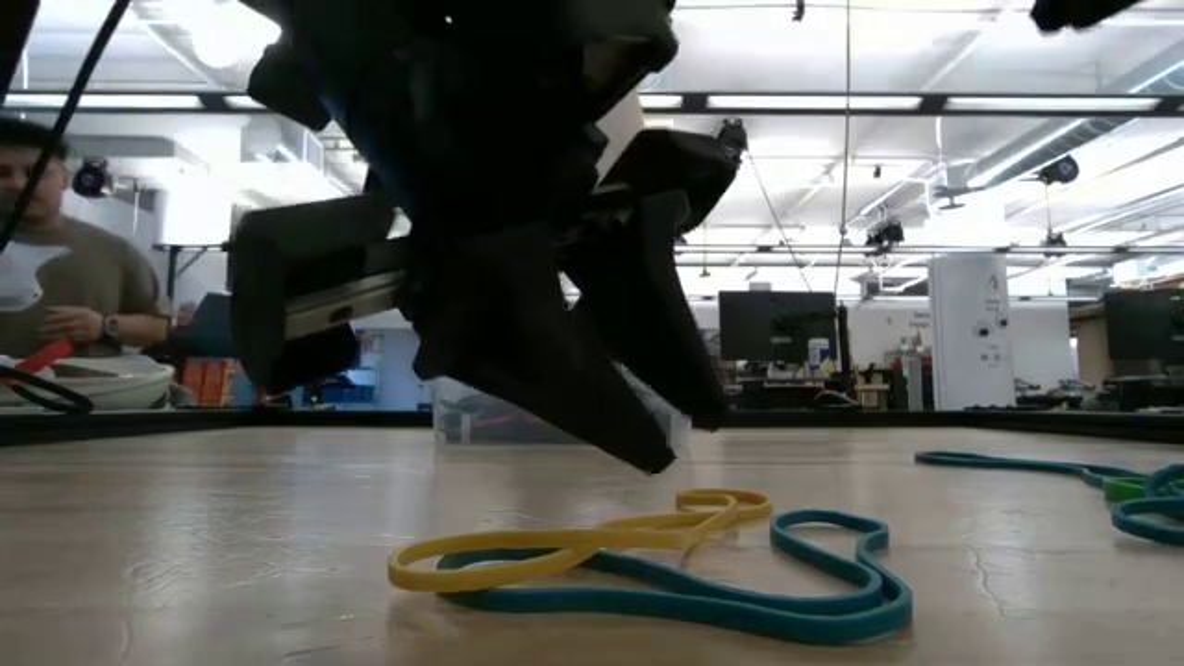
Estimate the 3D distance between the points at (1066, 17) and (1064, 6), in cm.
0.4
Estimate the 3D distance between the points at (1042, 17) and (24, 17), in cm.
52.8
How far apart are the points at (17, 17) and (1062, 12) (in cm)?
53.5
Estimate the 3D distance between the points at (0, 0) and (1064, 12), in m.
0.531
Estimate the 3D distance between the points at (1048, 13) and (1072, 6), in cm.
1.4
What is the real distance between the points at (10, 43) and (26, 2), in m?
0.026
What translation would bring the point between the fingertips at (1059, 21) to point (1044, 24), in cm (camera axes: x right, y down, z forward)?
-0.1, -0.1, 0.5
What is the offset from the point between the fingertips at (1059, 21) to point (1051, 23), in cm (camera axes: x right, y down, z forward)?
0.1, -0.2, 0.5
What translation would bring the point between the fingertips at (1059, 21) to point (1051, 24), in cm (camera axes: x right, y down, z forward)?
0.1, -0.1, 0.5
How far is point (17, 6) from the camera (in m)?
0.359
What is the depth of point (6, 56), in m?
0.364
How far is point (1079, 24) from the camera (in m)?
0.197
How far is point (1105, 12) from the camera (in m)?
0.194
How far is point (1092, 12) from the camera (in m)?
0.195
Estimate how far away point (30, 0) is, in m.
0.363
